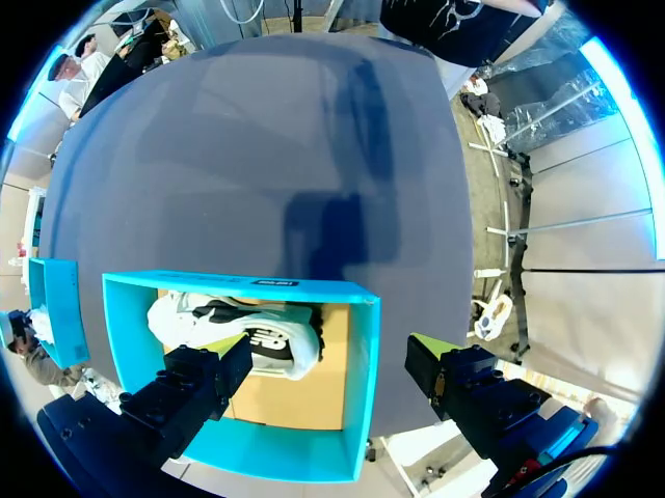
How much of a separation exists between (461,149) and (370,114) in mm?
208

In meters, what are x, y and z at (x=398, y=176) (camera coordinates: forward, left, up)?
(0.354, -0.118, 0.134)

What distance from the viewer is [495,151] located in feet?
3.922

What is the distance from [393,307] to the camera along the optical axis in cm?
34.5

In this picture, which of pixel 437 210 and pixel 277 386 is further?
pixel 437 210

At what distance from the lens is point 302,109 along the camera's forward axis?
35.0 cm

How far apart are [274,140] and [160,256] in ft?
0.995

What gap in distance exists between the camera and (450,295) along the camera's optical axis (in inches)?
13.89

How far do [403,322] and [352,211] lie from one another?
20.4cm

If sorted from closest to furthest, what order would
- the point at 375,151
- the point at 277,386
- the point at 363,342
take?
the point at 363,342, the point at 277,386, the point at 375,151

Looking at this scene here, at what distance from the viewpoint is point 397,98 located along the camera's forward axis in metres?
0.363

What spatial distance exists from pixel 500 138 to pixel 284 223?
1845 millimetres

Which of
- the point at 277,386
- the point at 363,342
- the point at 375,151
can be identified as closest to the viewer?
the point at 363,342

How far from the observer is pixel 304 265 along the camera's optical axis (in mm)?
339

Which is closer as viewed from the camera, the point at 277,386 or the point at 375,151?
the point at 277,386

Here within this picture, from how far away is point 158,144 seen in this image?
329 mm

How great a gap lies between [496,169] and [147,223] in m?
1.888

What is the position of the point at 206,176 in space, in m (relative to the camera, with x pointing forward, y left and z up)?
(0.335, 0.225, 0.139)

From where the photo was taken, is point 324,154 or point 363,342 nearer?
point 363,342

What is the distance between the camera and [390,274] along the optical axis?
0.346 metres

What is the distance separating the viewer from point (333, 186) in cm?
34.7

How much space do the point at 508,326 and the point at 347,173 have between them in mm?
1650

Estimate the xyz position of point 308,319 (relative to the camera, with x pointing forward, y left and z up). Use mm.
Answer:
(290, 31, -89)
